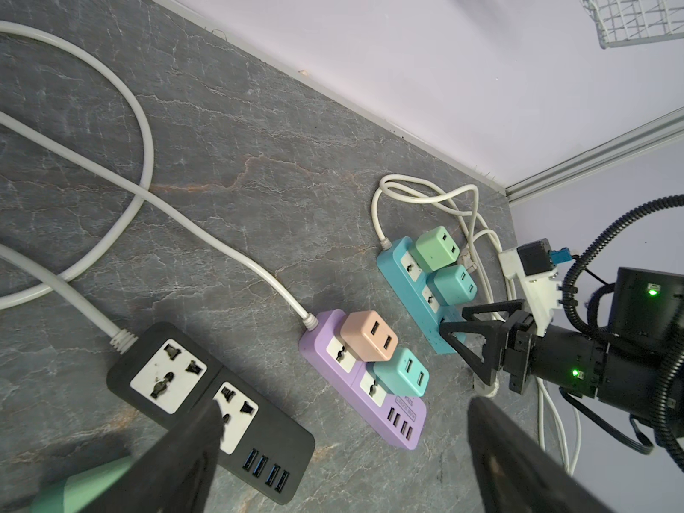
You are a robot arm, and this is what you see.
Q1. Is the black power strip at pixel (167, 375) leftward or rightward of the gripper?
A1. left

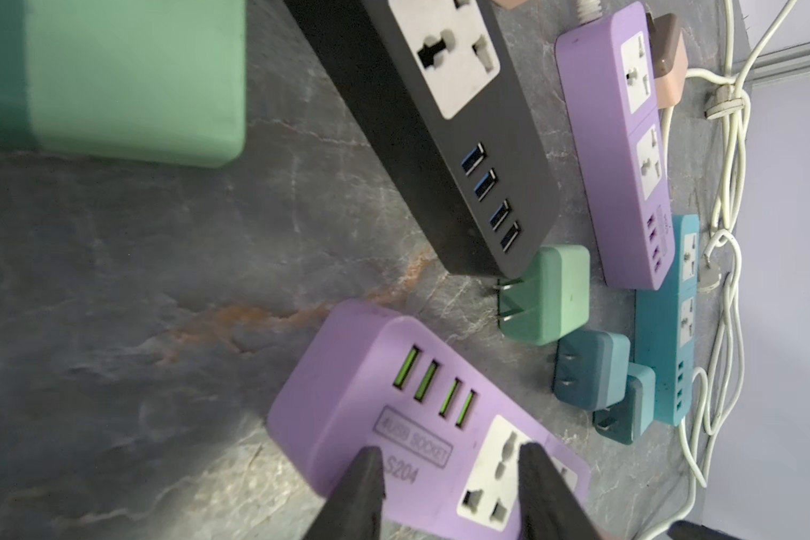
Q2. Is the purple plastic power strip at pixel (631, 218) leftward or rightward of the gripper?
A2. right

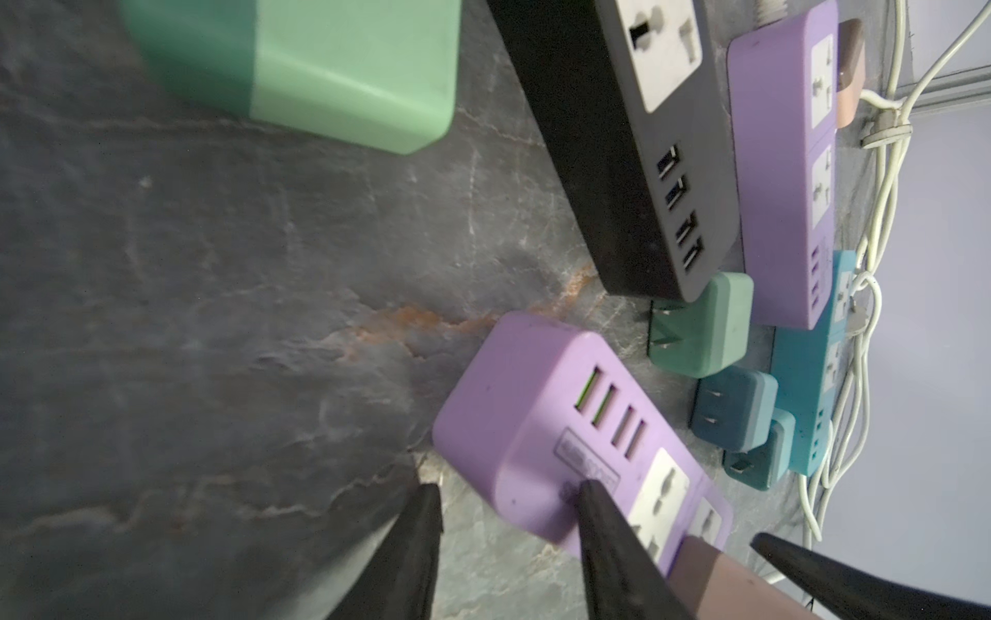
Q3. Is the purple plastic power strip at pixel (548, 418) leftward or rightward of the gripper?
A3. right

